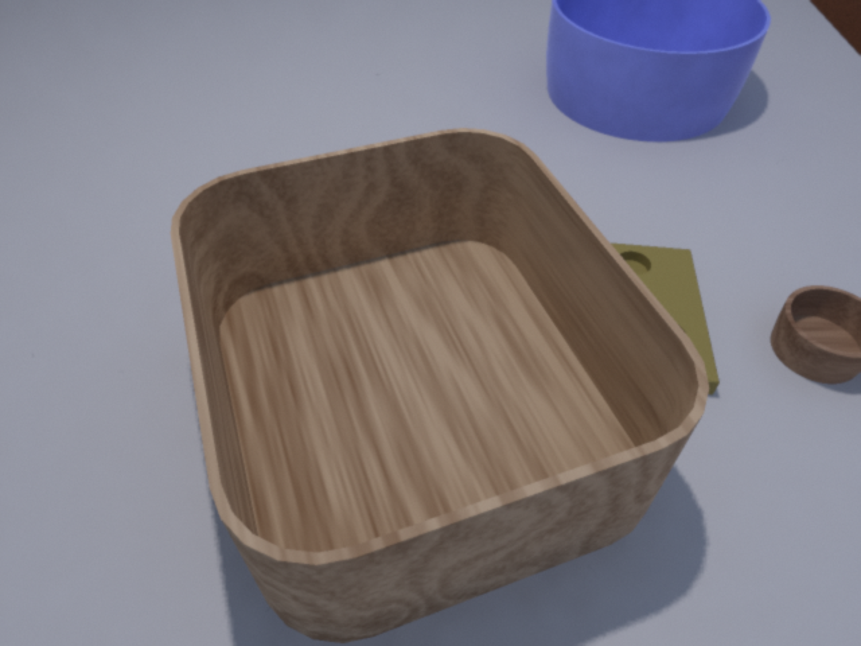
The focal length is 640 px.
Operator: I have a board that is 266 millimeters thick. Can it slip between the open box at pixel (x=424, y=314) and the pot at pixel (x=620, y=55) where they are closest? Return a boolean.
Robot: false
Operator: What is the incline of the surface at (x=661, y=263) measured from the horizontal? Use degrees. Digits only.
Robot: 0
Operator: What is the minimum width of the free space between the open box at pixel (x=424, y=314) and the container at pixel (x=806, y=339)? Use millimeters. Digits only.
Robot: 86
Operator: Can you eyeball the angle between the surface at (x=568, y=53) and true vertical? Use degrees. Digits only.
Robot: 2
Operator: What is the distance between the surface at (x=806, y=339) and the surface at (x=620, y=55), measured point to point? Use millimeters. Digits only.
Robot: 202
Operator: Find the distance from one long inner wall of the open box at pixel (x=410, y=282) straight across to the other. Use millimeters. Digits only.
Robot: 153
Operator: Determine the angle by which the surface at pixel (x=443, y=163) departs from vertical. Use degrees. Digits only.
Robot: 0
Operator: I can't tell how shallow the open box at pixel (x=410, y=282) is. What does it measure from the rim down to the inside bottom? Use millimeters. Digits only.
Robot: 67
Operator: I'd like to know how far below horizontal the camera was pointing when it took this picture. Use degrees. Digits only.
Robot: 48
